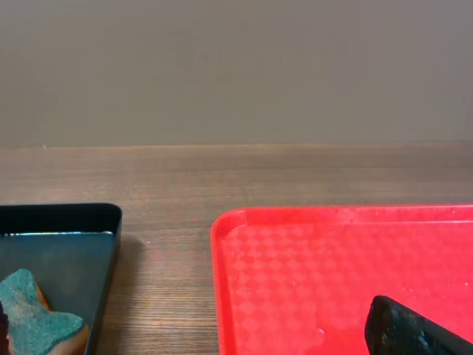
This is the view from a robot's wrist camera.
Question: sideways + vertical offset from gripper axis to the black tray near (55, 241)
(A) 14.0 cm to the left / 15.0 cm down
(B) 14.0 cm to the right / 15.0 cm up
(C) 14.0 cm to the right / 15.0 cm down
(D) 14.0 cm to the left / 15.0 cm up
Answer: (A)

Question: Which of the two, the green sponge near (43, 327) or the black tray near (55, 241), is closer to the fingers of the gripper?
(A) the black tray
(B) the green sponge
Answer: (B)

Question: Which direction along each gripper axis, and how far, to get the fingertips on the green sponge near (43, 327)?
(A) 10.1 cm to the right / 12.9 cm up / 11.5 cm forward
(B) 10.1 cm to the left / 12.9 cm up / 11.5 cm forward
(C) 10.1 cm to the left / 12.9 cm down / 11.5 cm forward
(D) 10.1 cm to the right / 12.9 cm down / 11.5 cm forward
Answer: (C)

